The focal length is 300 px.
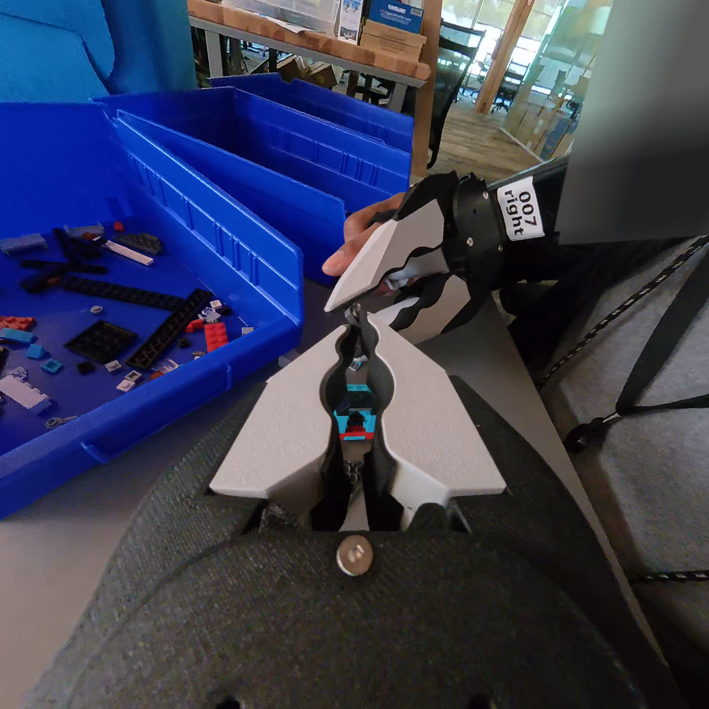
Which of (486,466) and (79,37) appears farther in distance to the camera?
(79,37)

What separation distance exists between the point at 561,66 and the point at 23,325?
21.898ft

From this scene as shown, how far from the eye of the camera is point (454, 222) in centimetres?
19.5

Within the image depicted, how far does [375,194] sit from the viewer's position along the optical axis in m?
0.434

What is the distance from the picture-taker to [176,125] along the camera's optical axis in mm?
371

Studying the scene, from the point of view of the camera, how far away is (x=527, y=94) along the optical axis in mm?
4787

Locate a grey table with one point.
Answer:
[57,556]

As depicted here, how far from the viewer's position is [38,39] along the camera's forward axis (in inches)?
11.43

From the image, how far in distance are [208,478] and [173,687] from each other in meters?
0.034

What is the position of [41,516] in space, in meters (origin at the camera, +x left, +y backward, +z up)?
(0.169, -0.160, -0.087)

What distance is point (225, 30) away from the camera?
105.2 centimetres

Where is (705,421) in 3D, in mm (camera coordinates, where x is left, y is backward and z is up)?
(-231, -196, -44)

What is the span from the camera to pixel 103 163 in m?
0.300

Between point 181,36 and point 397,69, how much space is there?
105.8cm

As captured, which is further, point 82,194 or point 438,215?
point 82,194

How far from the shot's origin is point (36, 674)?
0.127m

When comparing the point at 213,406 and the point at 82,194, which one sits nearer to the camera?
the point at 213,406

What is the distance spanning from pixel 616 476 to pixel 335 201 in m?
0.326

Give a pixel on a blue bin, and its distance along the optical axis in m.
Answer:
(153, 403), 0.162 m
